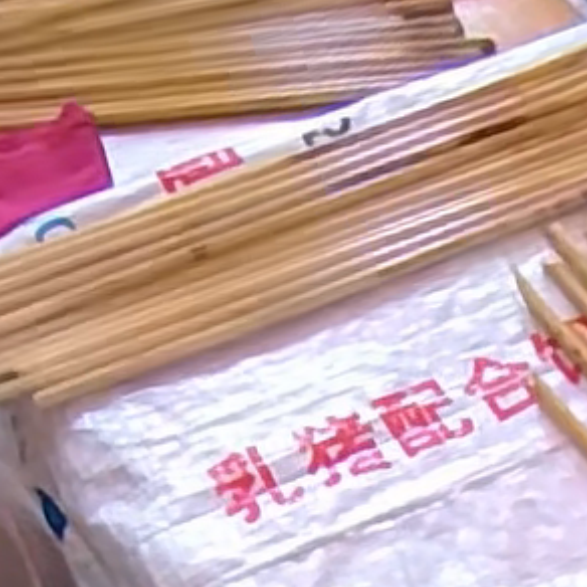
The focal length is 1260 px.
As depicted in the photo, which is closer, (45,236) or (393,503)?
(393,503)

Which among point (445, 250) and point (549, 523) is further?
point (445, 250)

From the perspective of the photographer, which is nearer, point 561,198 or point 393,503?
point 393,503

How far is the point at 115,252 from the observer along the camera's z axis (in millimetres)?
722

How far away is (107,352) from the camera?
672 millimetres

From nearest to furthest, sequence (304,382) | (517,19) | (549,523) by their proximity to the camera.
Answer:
(549,523) < (304,382) < (517,19)

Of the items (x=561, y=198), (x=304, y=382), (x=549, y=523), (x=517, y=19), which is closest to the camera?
(x=549, y=523)

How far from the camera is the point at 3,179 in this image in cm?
86.5

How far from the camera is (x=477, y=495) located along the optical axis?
587mm

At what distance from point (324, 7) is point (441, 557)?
545 mm

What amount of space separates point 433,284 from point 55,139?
0.33 metres

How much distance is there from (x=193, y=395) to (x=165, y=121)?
32.5 centimetres

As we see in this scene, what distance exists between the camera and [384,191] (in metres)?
0.75

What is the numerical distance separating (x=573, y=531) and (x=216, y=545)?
165mm

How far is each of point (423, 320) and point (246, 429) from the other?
0.12 m

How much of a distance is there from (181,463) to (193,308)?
10.6 cm

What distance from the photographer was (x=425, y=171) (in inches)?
29.58

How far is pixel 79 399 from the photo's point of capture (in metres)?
0.65

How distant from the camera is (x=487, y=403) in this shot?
63.3 cm

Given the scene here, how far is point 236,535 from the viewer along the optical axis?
1.900 ft

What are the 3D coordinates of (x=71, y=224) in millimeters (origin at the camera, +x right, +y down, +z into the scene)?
(-132, -41, 763)

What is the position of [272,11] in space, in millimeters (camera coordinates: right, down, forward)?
(-16, -216, 996)

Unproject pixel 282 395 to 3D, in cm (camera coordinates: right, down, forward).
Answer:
(-0.6, 5.2, 64.8)
